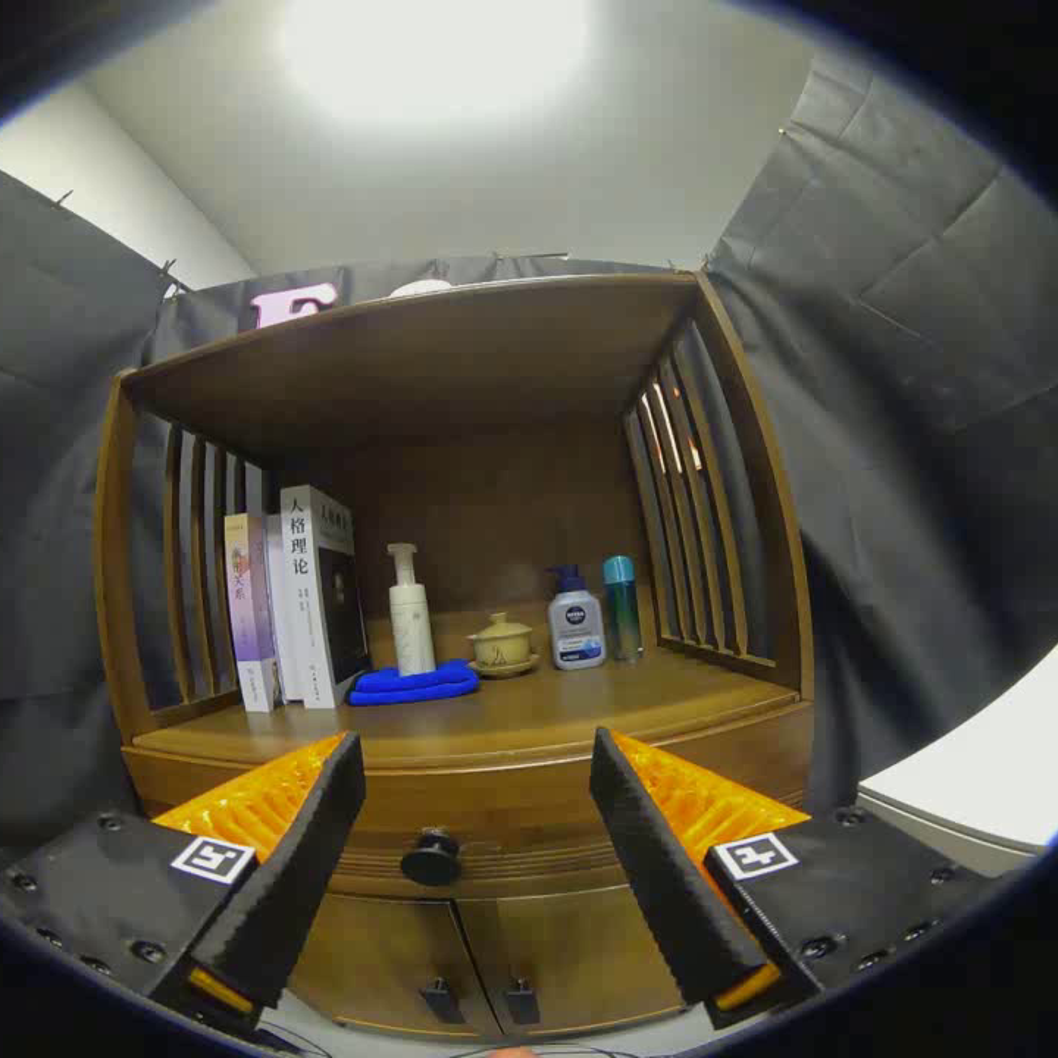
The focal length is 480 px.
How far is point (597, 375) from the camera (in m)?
0.497
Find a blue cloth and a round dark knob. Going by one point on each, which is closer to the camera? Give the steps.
Blue cloth: pixel (385, 688), depth ≈ 46.4 cm
Round dark knob: pixel (431, 864), depth ≈ 22.9 cm
Depths: 22.9 < 46.4
Closer: round dark knob
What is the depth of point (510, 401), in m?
0.559
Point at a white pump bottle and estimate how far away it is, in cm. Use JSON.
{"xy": [404, 597], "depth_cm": 54.5}
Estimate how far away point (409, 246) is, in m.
1.890
